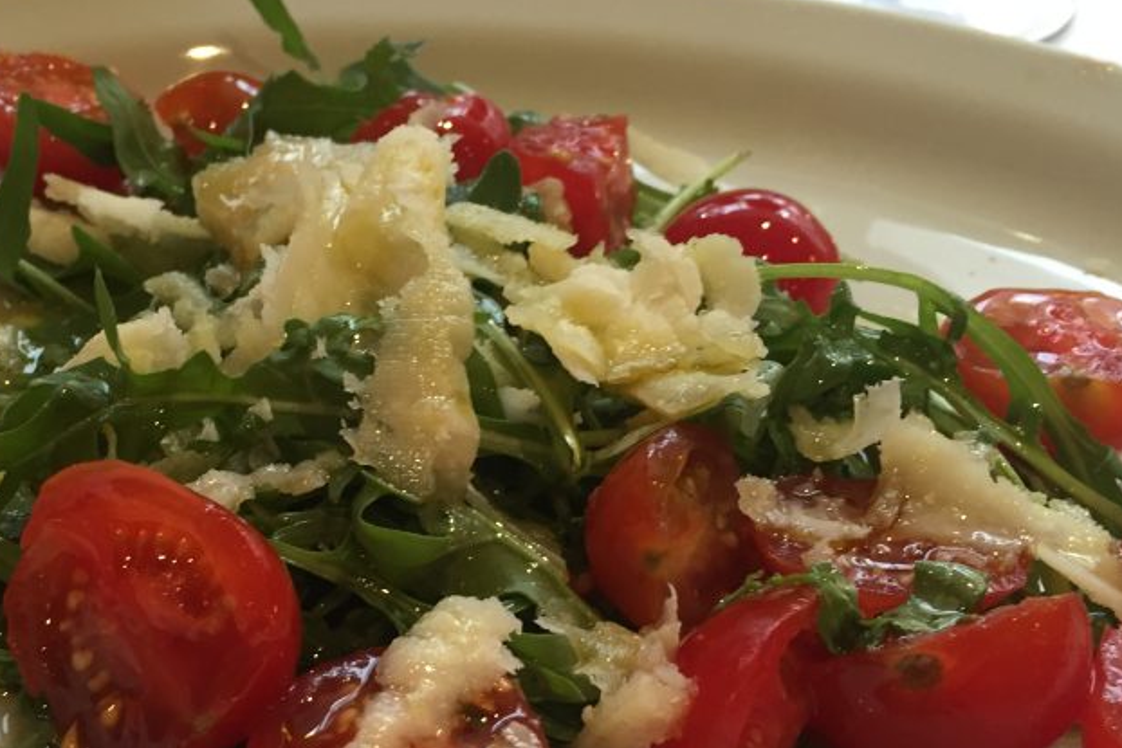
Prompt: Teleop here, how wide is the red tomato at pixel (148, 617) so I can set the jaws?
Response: approx. 28 mm

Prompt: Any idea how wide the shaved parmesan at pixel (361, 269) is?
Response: approx. 28 mm

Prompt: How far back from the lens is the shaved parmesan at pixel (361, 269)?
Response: approx. 246 mm

